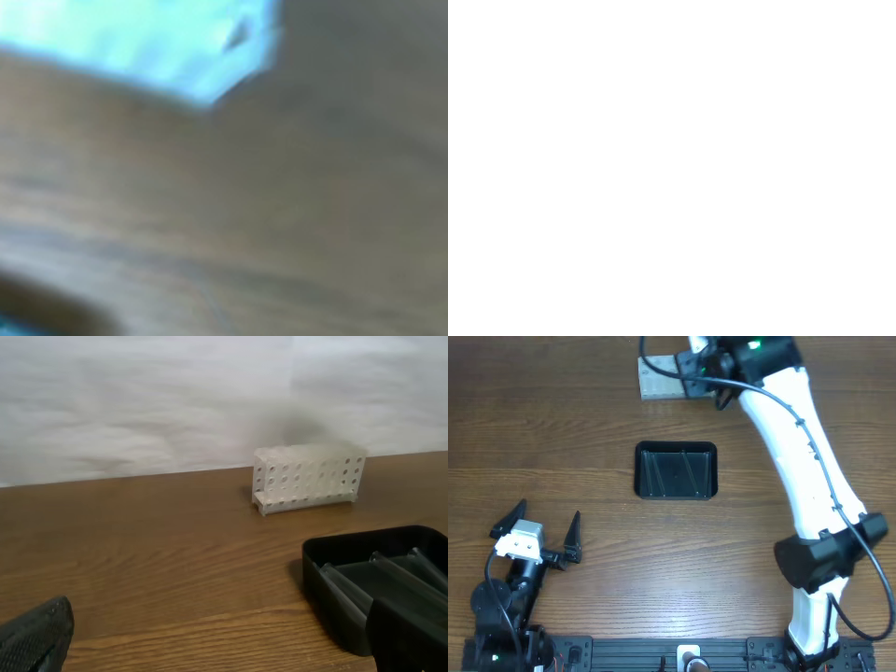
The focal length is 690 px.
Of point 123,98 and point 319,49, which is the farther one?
point 319,49

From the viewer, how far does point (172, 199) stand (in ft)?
1.27

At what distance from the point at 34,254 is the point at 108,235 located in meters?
0.04

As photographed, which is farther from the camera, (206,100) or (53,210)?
(206,100)

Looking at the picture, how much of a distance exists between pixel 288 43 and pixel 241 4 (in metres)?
0.11

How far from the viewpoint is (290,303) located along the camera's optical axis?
39.9 centimetres

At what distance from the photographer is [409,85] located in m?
0.43

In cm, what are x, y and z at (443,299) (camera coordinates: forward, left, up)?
(42.3, -11.7, -7.3)

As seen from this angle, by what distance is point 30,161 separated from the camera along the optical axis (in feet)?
1.21

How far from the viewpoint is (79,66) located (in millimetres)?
378

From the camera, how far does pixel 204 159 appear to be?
1.295 ft

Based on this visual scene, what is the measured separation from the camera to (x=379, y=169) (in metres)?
0.42

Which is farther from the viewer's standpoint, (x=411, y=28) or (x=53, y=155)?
(x=411, y=28)

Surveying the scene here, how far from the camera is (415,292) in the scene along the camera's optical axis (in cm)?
41.9

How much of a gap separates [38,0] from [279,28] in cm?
16.0

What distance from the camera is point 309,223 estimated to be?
407 millimetres

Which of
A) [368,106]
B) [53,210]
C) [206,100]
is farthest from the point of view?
[368,106]

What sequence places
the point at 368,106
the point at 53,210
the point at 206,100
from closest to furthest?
1. the point at 53,210
2. the point at 206,100
3. the point at 368,106

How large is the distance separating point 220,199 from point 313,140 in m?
0.06

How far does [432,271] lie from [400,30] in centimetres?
13.8

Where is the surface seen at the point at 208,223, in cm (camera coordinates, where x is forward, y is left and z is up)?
(39.1, 1.0, -3.0)

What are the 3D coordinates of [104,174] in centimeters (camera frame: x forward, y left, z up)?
(37.8, 6.6, -0.3)

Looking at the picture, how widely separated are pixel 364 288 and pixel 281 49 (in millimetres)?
141
